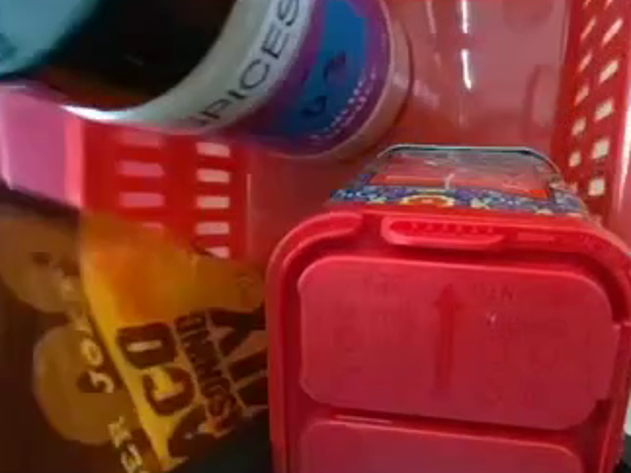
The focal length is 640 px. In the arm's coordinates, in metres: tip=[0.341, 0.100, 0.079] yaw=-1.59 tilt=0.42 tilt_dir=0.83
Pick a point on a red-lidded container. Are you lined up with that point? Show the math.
Red-lidded container: at (460, 294)
Where the gripper would land: (426, 439)
Offset right in the picture ≈ 0.010 m
Offset up in the picture ≈ 0.026 m
Picture right, in the arm's axes = (cos(yaw), sin(yaw)) = (cos(-1.59), sin(-1.59)) = (-0.019, -1.000)
Picture up, in the arm's axes = (-sin(yaw), cos(yaw)) = (1.000, -0.019)
Move = offset right × picture right + offset up × picture up = 0.010 × (-0.019, -1.000) + 0.026 × (1.000, -0.019) = (0.026, -0.010) m
Target = tip + move = (0.341, 0.100) + (0.026, -0.010) = (0.367, 0.090) m
Length of the move = √(0.026² + (-0.010)²) = 0.028 m
Lined up (within 0.02 m)? 0.028 ≥ 0.02, so no
